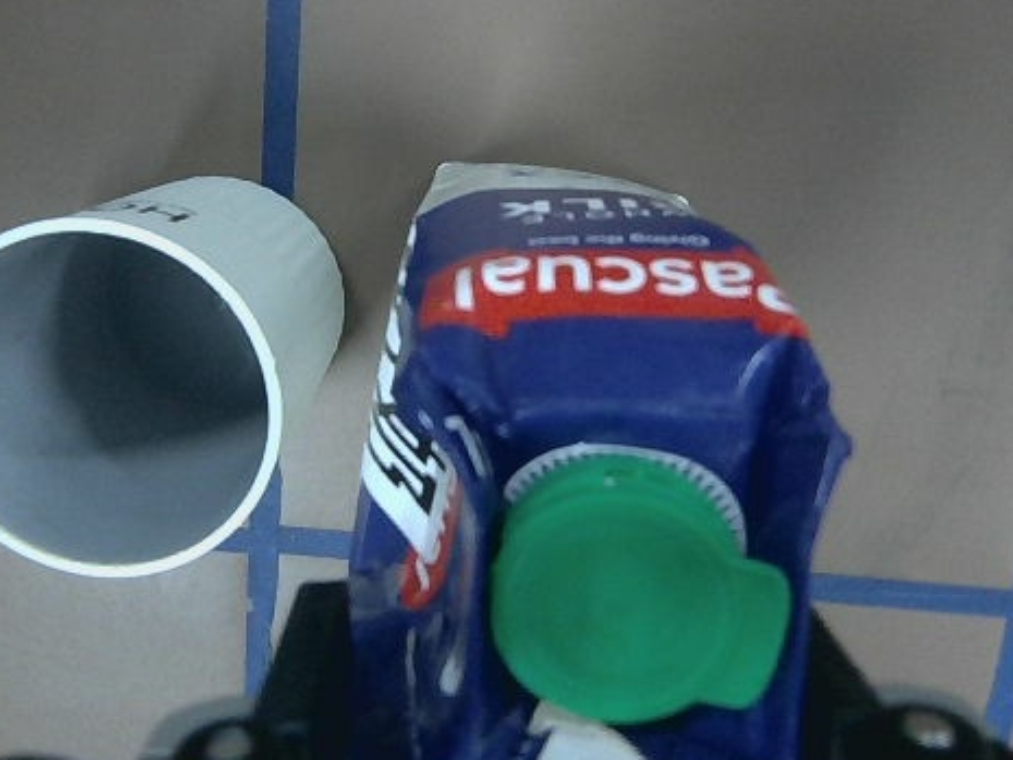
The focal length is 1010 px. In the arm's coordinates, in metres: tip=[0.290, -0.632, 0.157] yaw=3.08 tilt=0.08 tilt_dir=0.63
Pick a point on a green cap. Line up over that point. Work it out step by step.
Green cap: at (639, 602)
Spot straight below the gripper: (545, 635)
Error right in the image ≈ 0.010 m
Error up in the image ≈ 0.026 m
Image right, in the arm's axes = (cos(yaw), sin(yaw)) = (cos(3.08), sin(3.08)) = (-0.998, 0.062)
Image up, in the arm's axes = (-sin(yaw), cos(yaw)) = (-0.062, -0.998)
Move = error right × image right + error up × image up = 0.010 × (-0.998, 0.062) + 0.026 × (-0.062, -0.998) = (-0.012, -0.025) m
Goal = tip + move = (0.290, -0.632) + (-0.012, -0.025) = (0.278, -0.657) m
Distance to move = √((-0.012)² + (-0.025)²) = 0.028 m
Lined up already (within 0.02 m)? 0.028 ≥ 0.02, so no
